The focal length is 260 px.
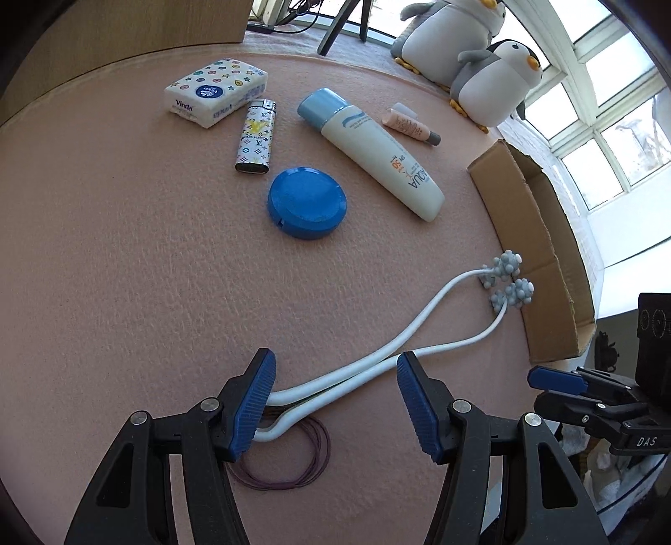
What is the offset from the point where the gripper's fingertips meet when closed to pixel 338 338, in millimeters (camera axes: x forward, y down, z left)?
(16, -4, -1)

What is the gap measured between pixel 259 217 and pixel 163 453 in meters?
0.13

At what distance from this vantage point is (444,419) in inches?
2.87

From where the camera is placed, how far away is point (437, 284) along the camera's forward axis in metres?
0.19

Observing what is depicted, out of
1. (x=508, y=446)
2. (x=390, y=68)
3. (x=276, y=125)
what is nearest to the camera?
(x=508, y=446)

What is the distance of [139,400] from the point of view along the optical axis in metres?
0.09

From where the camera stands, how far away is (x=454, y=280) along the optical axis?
0.19m

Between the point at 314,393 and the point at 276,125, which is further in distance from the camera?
the point at 276,125

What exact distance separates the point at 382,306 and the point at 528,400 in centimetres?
22.0

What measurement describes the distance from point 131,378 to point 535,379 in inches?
10.89

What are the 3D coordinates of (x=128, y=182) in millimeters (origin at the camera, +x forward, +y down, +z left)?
(118, -68, 137)

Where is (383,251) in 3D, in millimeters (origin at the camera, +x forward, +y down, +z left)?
(178, -24, -33)

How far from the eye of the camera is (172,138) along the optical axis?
0.454 feet

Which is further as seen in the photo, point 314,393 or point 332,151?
point 332,151

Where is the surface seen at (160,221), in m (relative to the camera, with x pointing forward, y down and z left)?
(0.123, -0.038, 0.104)

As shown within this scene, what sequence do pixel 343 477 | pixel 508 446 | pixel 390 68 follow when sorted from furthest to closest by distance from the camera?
pixel 390 68 → pixel 343 477 → pixel 508 446

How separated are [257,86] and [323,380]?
0.23 meters

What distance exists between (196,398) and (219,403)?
0.04m

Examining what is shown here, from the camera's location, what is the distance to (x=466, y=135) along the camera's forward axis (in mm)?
324

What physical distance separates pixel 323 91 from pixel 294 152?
2.53 inches

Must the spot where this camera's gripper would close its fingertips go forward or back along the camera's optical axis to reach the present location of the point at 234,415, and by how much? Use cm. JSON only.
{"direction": "back", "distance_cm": 5.8}

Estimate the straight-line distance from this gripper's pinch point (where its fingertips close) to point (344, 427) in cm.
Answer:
4.6

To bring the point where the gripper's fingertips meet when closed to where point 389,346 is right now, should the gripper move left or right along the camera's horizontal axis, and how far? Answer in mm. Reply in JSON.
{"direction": "right", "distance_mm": 33}

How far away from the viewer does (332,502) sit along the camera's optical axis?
113 millimetres

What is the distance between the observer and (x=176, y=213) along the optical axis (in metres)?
0.13

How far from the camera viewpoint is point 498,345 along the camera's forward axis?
20.3 cm
